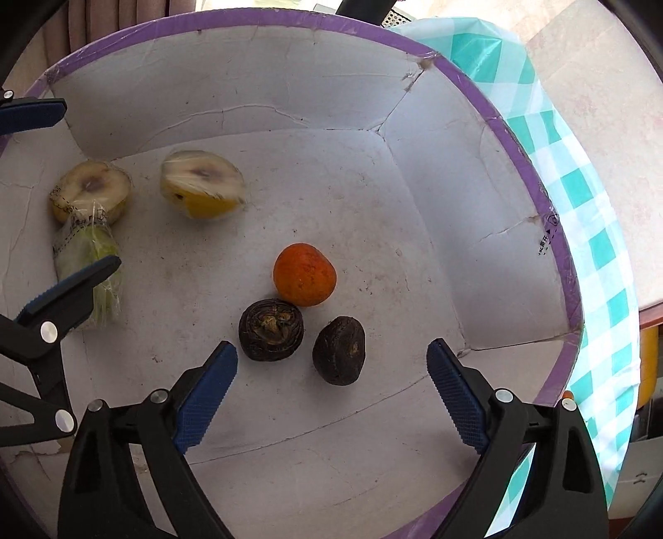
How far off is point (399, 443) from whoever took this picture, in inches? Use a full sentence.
Relative to the camera, point (399, 443) sits at a depth of 4 in.
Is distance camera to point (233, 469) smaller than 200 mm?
yes
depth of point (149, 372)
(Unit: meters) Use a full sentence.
Relative to the camera, point (149, 372) sits at a depth of 0.12 m.
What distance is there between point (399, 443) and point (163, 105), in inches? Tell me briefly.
Straight-line distance, point (399, 443) to point (163, 105): 11 in.
